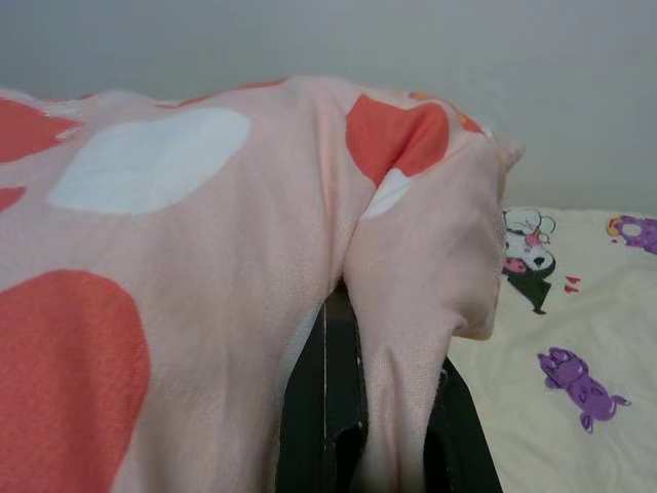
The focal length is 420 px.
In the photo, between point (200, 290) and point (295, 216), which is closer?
point (200, 290)

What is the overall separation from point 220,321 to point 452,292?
0.048m

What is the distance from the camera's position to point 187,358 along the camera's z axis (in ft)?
0.237

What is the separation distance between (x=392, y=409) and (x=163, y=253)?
0.170 feet

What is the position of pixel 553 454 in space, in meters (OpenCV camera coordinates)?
(0.247, 0.235, 0.451)

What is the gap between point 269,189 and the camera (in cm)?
10.8

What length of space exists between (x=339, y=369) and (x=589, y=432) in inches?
21.32

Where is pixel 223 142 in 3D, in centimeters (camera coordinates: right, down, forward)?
(-3.0, -2.8, 11.5)

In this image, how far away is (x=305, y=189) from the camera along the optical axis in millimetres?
112

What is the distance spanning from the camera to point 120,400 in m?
0.065

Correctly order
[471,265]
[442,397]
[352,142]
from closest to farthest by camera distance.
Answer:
1. [442,397]
2. [471,265]
3. [352,142]

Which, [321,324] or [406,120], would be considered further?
[406,120]

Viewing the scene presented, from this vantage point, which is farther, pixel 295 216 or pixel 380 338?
pixel 295 216

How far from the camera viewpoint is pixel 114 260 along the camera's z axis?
3.03 inches

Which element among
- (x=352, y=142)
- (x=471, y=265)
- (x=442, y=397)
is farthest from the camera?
(x=352, y=142)

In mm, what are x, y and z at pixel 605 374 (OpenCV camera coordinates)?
(365, 176, 543)

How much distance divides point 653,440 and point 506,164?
51.9cm

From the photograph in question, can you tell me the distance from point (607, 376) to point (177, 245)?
631mm

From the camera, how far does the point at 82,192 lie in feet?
0.307

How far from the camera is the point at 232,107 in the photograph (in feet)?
0.429

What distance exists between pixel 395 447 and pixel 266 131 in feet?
0.299

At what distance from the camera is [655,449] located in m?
0.467

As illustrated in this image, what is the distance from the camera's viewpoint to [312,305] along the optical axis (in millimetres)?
97
